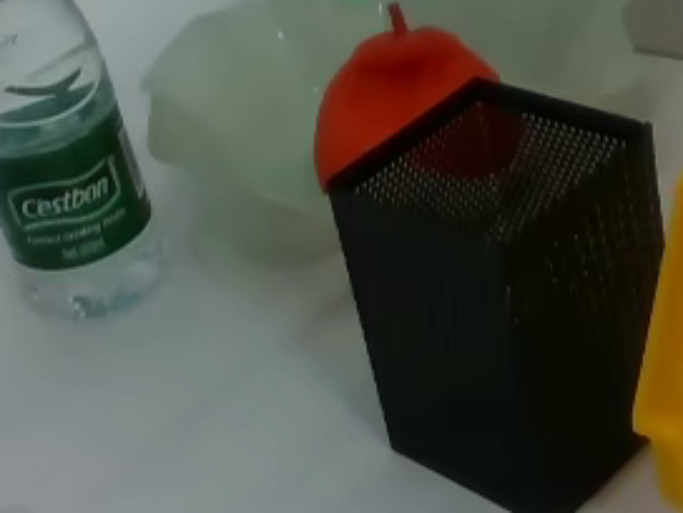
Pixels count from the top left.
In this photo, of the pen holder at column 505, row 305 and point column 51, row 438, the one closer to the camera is the pen holder at column 505, row 305.
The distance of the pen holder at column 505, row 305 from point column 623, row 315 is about 55 millimeters.
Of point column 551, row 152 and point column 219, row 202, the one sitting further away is point column 219, row 202.
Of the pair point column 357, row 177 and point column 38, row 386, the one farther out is point column 38, row 386.
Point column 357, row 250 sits 467 millimeters from the camera.
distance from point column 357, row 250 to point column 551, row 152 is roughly 72 millimeters
